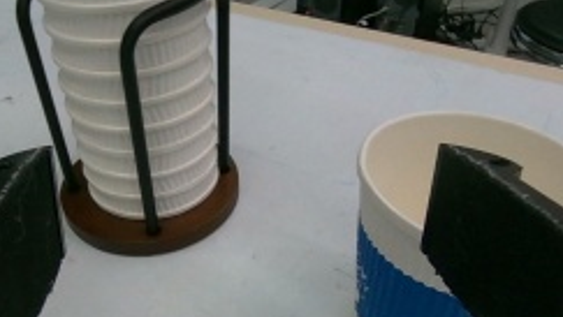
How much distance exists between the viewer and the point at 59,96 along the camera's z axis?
0.397 meters

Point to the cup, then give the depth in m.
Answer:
[404,283], 0.177 m

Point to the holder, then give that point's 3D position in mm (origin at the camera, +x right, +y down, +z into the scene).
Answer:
(149, 214), at (-67, 28, 248)

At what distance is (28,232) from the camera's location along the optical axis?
0.084 m

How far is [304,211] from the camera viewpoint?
29.4cm

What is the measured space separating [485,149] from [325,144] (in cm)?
14.8

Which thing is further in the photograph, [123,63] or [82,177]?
[82,177]

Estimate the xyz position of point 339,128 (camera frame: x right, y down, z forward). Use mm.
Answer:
(39, -20, 368)

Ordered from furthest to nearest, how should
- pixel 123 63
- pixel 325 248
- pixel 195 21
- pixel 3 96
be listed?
pixel 3 96 > pixel 325 248 > pixel 195 21 > pixel 123 63

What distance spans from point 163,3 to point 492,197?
5.95 inches

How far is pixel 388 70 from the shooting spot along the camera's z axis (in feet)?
1.446

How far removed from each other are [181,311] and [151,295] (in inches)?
0.73

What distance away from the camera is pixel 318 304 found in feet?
0.792

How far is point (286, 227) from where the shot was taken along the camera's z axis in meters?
0.282

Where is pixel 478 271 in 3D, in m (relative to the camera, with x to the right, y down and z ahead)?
(0.036, 0.021, 0.098)

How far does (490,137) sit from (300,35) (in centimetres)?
31.3

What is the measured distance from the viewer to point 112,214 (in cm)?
26.7

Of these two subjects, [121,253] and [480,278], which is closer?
[480,278]

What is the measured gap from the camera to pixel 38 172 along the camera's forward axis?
9.1 cm
